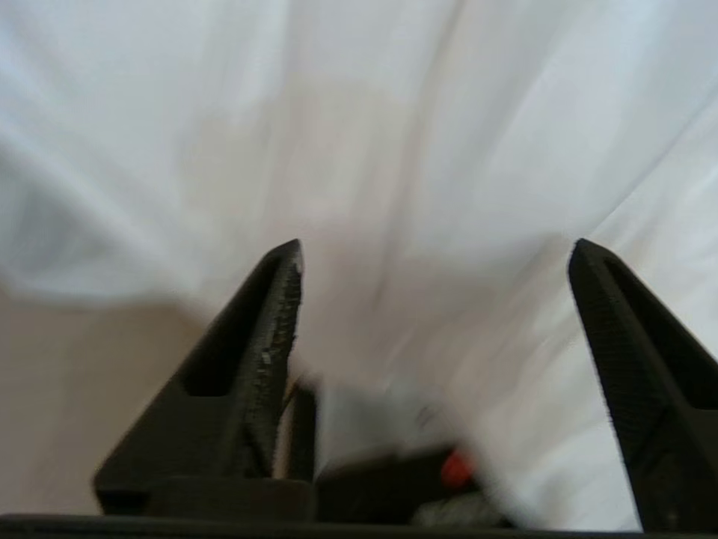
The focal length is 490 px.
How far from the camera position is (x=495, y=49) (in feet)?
0.571

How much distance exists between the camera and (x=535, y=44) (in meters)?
0.173

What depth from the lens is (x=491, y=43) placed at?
174mm

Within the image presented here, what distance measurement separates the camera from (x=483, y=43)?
0.174 m

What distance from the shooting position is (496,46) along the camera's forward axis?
174 mm

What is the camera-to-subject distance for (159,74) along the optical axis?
17.7 cm

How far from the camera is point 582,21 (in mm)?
172

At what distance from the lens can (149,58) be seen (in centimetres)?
17.7
